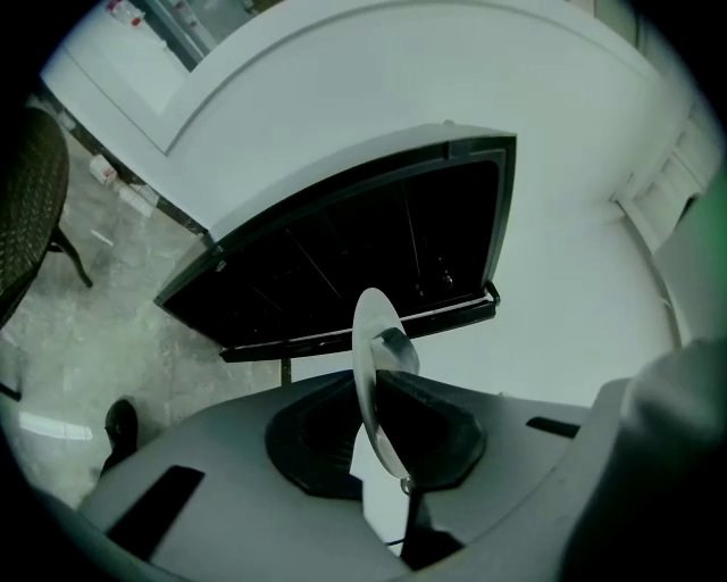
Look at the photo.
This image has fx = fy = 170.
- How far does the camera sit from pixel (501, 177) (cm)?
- 18.6 cm
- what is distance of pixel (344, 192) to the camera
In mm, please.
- 206 mm
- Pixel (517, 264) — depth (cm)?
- 69.8 cm
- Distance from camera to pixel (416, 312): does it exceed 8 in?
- Yes
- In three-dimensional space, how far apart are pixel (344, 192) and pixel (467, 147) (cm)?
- 17.0 cm
